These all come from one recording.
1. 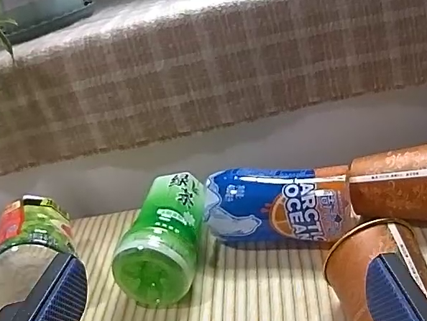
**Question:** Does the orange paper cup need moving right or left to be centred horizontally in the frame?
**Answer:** Left

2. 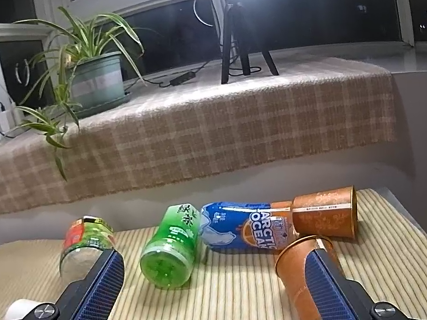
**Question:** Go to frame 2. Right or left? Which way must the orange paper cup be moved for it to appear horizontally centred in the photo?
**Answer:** Left

